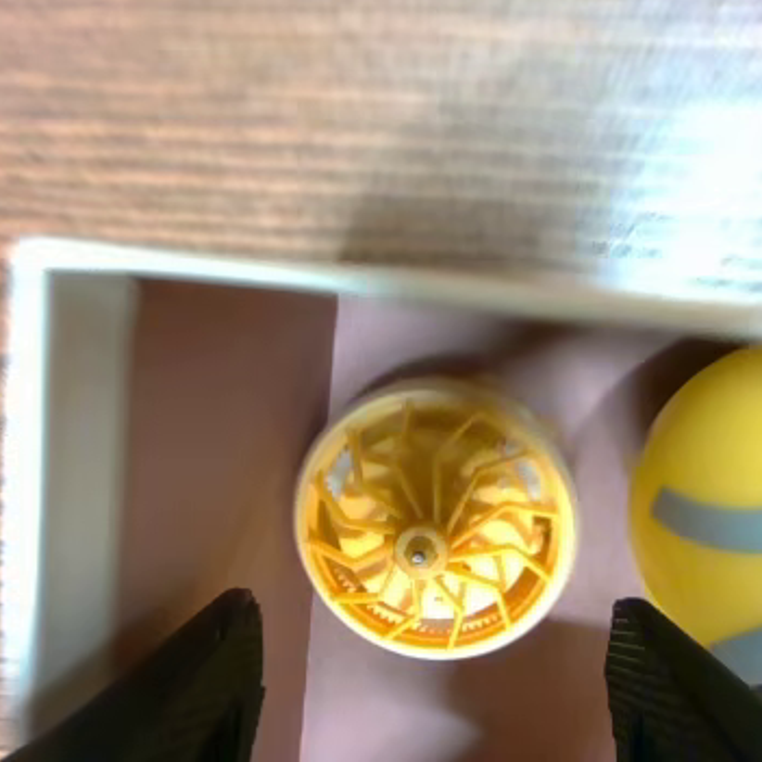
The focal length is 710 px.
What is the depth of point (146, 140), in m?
0.15
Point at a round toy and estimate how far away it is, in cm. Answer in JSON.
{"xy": [433, 489], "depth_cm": 12.2}
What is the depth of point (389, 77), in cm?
14.3
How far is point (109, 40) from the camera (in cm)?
15.2
